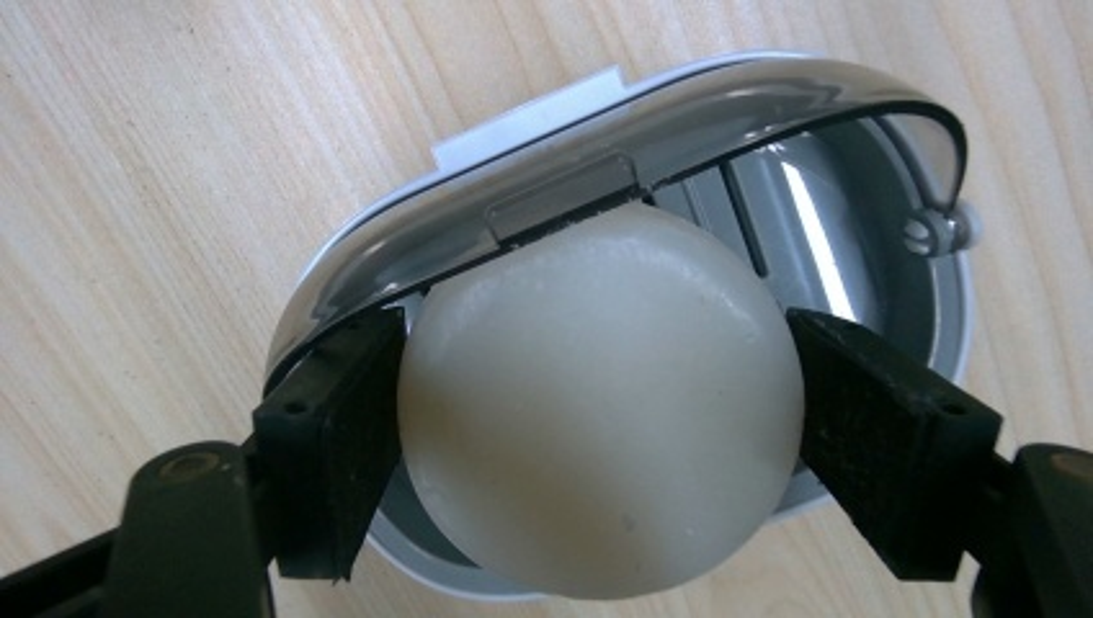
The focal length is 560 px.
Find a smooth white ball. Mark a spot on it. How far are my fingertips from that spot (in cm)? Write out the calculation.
Where the fingertips would meet: pixel (589, 341), depth: about 11.2 cm
Smooth white ball: pixel (601, 392), depth: about 7.6 cm
Ahead = object depth - fingertip depth = 7.6 - 11.2 = -3.6 cm
Right of the fingertips: about -0.1 cm
Down from the fingertips: about 0.5 cm
Distance = sqrt(ahead^2 + right^2 + down^2) = sqrt((-3.6)^2 + (-0.1)^2 + 0.5^2) = 3.6 cm
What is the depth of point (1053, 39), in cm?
13.6
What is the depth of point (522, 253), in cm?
7.5
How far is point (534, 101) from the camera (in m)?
0.139
